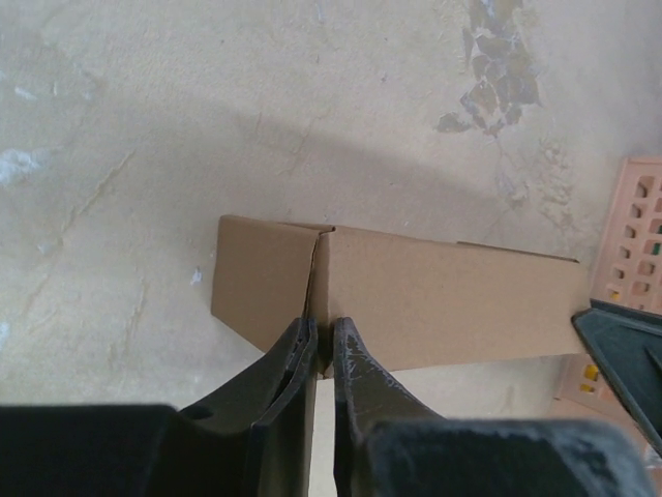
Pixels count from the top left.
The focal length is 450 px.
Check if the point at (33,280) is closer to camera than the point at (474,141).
Yes.
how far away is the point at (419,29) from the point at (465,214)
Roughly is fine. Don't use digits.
Thirteen centimetres.
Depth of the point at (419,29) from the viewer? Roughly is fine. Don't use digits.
Twenty-seven centimetres.
